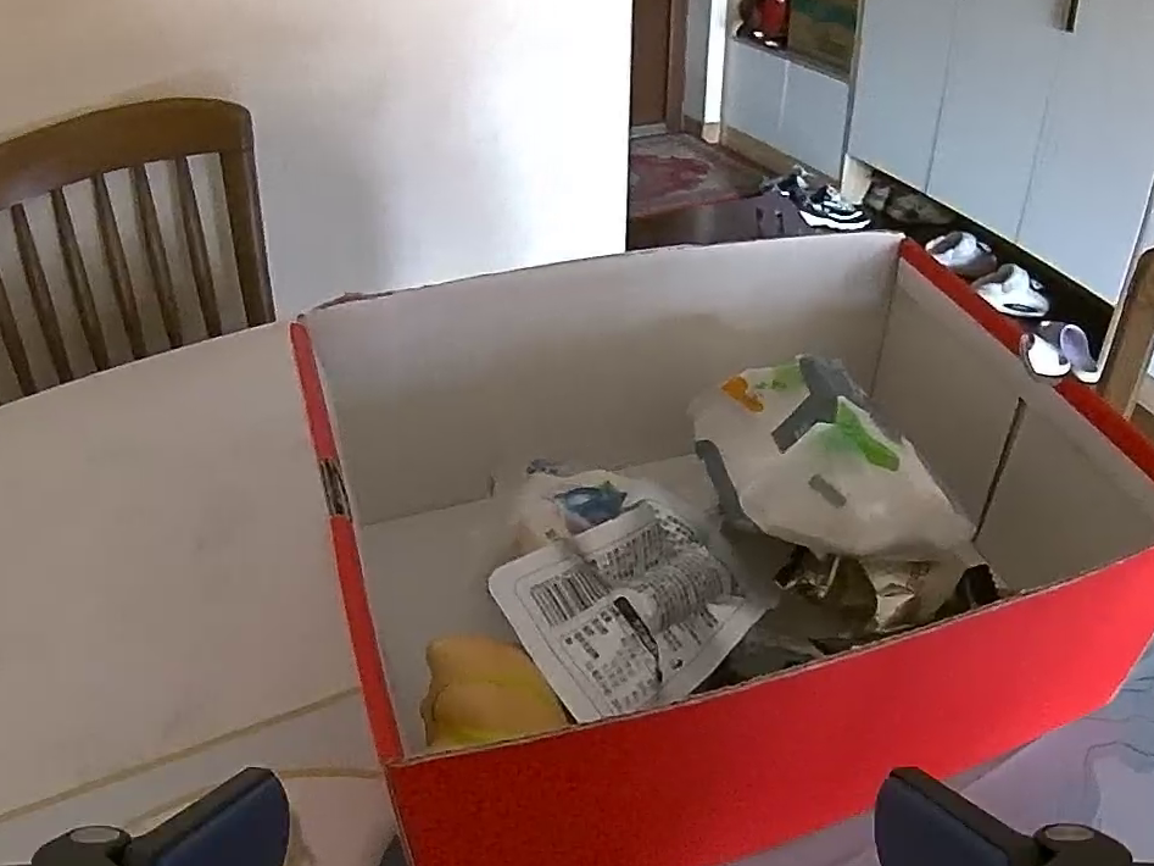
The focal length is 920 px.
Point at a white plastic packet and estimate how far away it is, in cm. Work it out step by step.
Pixel: (798, 453)
Endpoints: (756, 528), (888, 428)
Apparent size = √((888 - 756)² + (528 - 428)²) = 166 px
Real size ≈ 5.8 cm
Depth = focal length × real size / apparent size = 920 × 5.8 / 166 = 32.1 cm
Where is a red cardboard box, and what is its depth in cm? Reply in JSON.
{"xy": [440, 386], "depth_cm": 36.3}
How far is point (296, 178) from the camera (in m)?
1.062
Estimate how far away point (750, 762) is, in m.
0.236
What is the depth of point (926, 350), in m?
0.387
